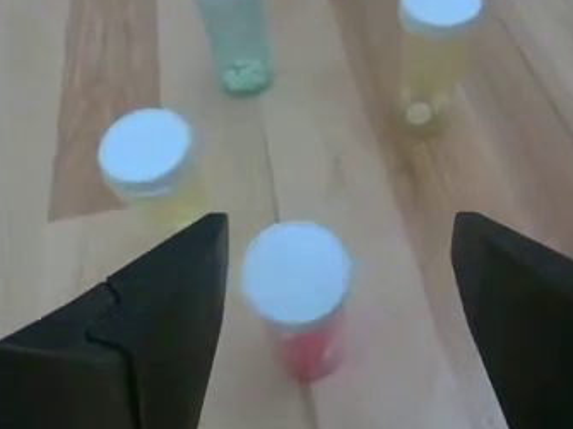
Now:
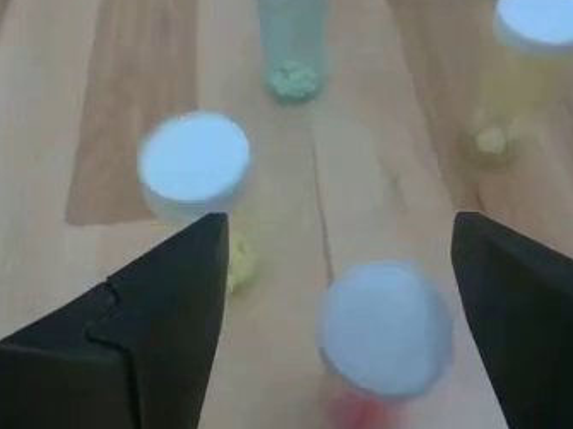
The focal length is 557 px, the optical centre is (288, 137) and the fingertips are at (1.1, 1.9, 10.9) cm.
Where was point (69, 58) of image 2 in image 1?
[43, 72]
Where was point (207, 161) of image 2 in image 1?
[154, 151]
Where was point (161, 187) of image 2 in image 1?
[117, 174]
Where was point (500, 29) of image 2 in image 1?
[404, 18]
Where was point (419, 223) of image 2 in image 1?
[359, 194]
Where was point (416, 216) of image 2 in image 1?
[355, 188]
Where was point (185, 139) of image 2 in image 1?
[133, 134]
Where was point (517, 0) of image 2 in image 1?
out of view
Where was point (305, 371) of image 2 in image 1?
[247, 320]
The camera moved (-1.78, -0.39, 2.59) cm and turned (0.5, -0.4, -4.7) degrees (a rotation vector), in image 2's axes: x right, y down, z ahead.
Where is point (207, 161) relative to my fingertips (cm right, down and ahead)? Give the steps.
Same point in image 1: (154, 151)
Lens distortion: small
Corrected for the turn = (154, 151) rotated by (-0.5, 0.4, 4.7) degrees = (157, 145)
Shift in x = 157 − 207 = -50 px
Pixels from centre = 157 − 288 = -131 px
Depth = (focal length × move right − pixels from centre × move ahead) ÷ shift = (557 × (-1.78) − (-131) × 2.59) ÷ (-50) = (-991.46 − (-339.29)) ÷ (-50) = -652.17 ÷ (-50) = 13.0 cm
Right of the camera = (x − centre x) × depth ÷ focal length = (207 − 288) × 13.0 ÷ 557 = -1.9 cm
Down from the camera = (y − centre y) × depth ÷ focal length = (161 − 137) × 13.0 ÷ 557 = 0.6 cm
Offset = (right, down, depth) − fingertips = (-1.9, 0.6, 13.0) − (1.1, 1.9, 10.9) = (-3.0, -1.3, 2.1) cm
Would the fingertips close on that exact spot? no
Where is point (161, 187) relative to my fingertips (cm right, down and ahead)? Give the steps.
Same point in image 1: (117, 174)
Lens distortion: small
Corrected for the turn = (117, 174) rotated by (-0.5, 0.4, 4.7) degrees = (119, 165)
Shift in x = 119 − 161 = -42 px
Pixels from centre = 119 − 288 = -169 px
Depth = (focal length × move right − pixels from centre × move ahead) ÷ shift = (557 × (-1.78) − (-169) × 2.59) ÷ (-42) = (-991.46 − (-437.71)) ÷ (-42) = -553.75 ÷ (-42) = 13.2 cm
Right of the camera = (x − centre x) × depth ÷ focal length = (161 − 288) × 13.2 ÷ 557 = -3.0 cm
Down from the camera = (y − centre y) × depth ÷ focal length = (187 − 137) × 13.2 ÷ 557 = 1.2 cm
Offset = (right, down, depth) − fingertips = (-3.0, 1.2, 13.2) − (1.1, 1.9, 10.9) = (-4.1, -0.7, 2.3) cm
Would the fingertips close on that exact spot? no
